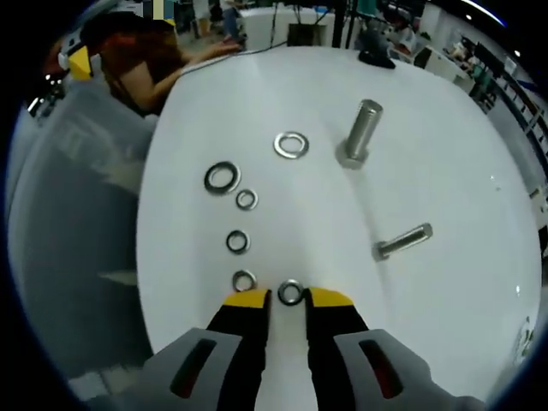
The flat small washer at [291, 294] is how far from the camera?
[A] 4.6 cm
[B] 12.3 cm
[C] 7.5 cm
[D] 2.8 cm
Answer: [B]
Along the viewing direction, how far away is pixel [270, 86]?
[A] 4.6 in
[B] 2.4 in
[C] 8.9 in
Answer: [C]
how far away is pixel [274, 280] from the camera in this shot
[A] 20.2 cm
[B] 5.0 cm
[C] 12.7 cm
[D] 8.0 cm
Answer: [C]
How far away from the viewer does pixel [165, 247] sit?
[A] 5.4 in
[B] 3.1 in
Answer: [A]
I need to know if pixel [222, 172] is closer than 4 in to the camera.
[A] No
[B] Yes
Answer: [A]
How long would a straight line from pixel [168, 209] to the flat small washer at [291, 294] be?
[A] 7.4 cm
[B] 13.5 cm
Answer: [B]
